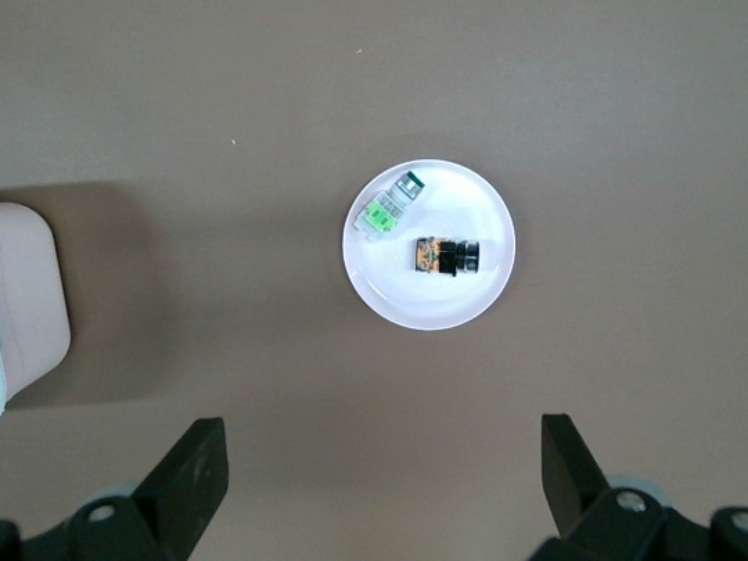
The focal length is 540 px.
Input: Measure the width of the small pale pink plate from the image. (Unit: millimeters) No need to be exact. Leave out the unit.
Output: 187
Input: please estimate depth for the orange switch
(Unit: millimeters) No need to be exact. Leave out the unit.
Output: 568
